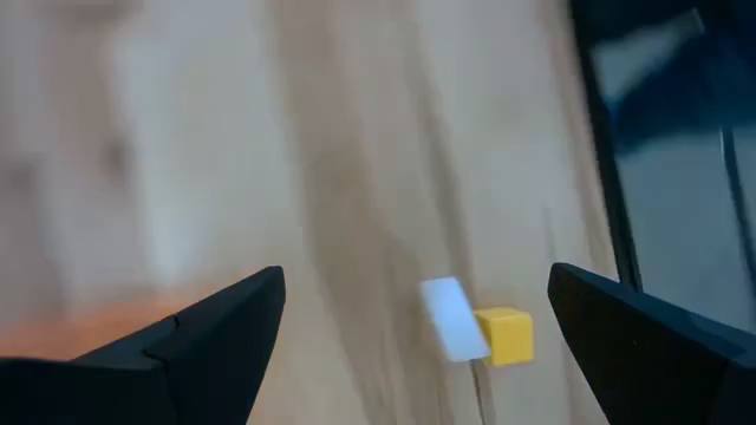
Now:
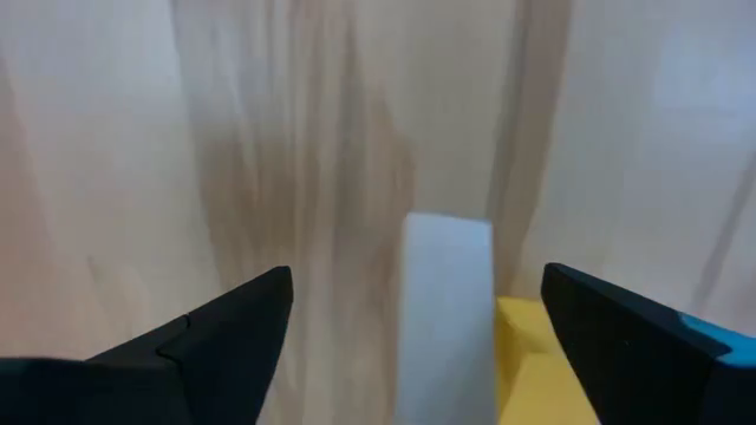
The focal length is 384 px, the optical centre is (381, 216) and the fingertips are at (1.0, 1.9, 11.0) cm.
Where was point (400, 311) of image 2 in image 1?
[433, 326]
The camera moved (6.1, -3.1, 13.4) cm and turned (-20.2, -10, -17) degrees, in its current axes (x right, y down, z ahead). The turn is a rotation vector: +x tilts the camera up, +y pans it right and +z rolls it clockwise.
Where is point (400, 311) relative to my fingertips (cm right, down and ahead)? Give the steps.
Match in image 1: (433, 326)
Lens distortion: small
Without the rotation = (433, 326) rotated by (20.2, 10, 17) degrees = (485, 211)
Parallax in y = 211 - 311 = -100 px
Pixels from centre = 211 - 216 = -5 px
Depth = (focal length * move down - pixels from centre * move ahead) / parallax = (384 * (-3.1) - (-5) * 13.4) / (-100) = (-1190.4 - (-67)) / (-100) = -1123.4 / (-100) = 11.2 cm
Right of the camera = (x - centre x) * depth / focal length = (400 - 381) * 11.2 / 384 = 0.6 cm
Down from the camera = (y - centre y) * depth / focal length = (311 - 216) * 11.2 / 384 = 2.8 cm
Offset = (right, down, depth) - fingertips = (0.6, 2.8, 11.2) - (1.0, 1.9, 11.0) = (-0.4, 0.9, 0.2) cm
Between the fingers? yes
